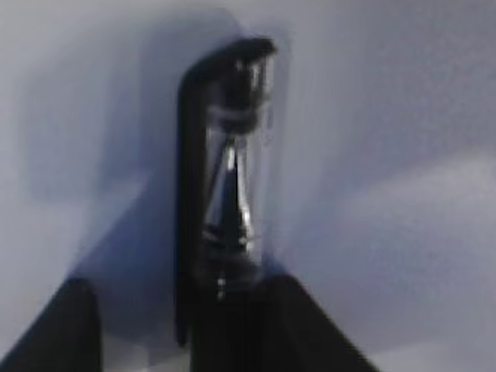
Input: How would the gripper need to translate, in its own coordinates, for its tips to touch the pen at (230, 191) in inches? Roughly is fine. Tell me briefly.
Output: The move is 0 inches right, 1 inch up and 0 inches back.
